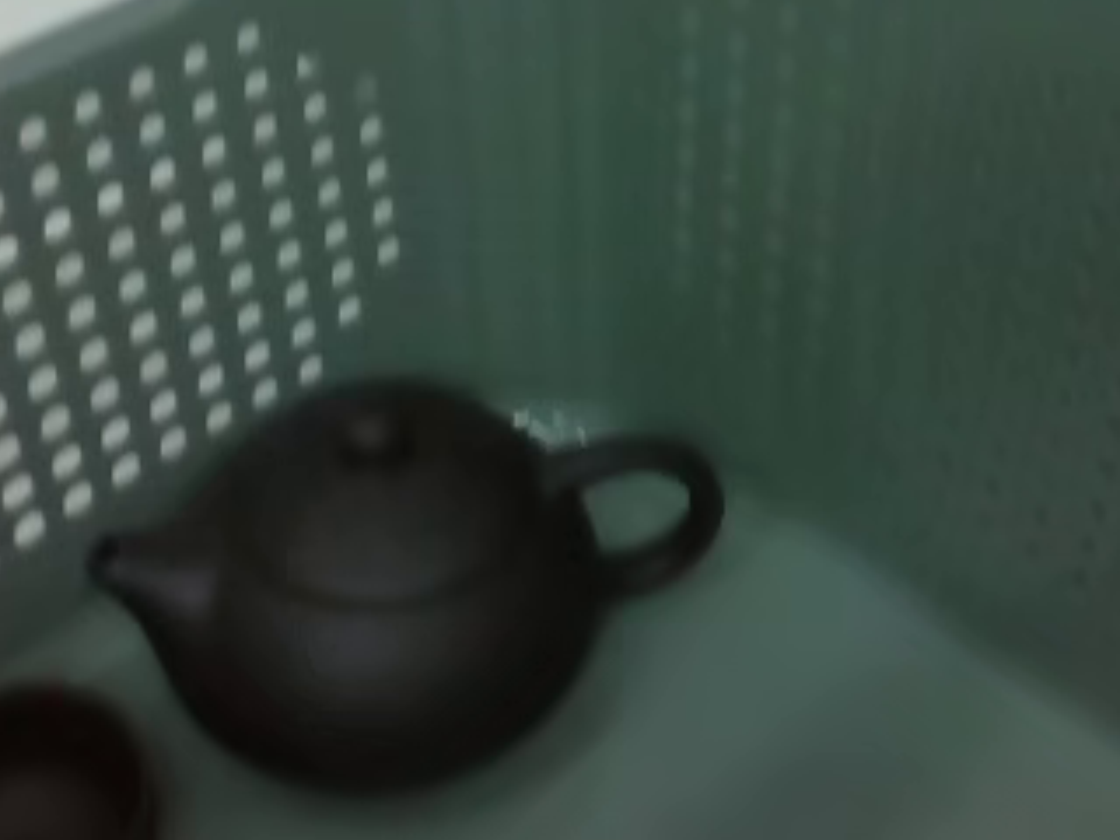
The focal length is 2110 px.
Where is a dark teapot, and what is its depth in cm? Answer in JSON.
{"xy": [383, 624], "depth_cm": 36.5}
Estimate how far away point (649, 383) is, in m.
0.44
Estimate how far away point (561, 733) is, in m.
0.39
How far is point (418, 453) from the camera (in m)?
0.38
